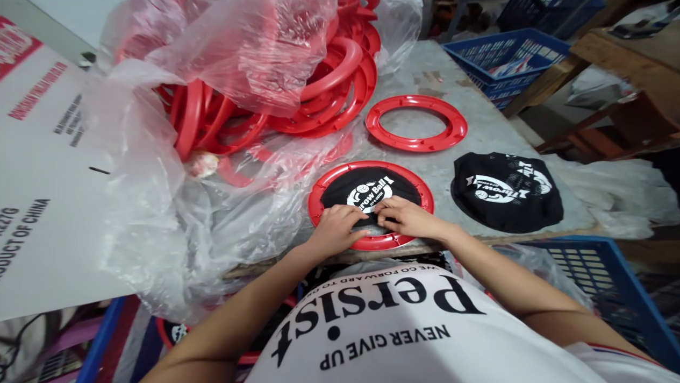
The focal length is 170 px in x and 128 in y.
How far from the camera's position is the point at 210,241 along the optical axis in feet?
1.226

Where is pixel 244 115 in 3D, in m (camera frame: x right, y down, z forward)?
(-0.316, -0.337, 0.603)

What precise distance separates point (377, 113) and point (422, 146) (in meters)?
0.204

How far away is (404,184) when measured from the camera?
40.3 cm

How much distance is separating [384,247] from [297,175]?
29.4 centimetres

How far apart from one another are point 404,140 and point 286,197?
0.396 m

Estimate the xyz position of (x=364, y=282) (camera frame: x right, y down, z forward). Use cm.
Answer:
(3.3, 15.3, 21.4)

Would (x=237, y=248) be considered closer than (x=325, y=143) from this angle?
Yes

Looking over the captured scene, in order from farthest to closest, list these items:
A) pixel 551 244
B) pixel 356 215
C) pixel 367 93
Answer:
pixel 551 244
pixel 367 93
pixel 356 215

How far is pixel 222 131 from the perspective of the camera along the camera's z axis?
583 mm

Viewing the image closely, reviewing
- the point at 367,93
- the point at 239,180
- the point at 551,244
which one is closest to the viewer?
the point at 367,93

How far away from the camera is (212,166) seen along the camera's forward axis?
0.504 meters

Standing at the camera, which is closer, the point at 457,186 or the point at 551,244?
the point at 457,186

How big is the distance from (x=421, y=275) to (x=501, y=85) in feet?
4.885

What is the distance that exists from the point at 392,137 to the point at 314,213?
370 millimetres

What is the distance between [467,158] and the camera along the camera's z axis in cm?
42.9

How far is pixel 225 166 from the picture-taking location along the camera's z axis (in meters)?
0.492

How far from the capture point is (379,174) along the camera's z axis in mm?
420

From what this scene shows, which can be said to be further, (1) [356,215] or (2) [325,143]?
(2) [325,143]

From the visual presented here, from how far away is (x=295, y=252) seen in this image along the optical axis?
300 mm

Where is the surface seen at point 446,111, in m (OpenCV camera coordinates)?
(0.344, -0.340, 0.507)

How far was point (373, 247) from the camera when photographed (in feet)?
1.168

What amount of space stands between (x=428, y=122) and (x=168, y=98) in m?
0.811
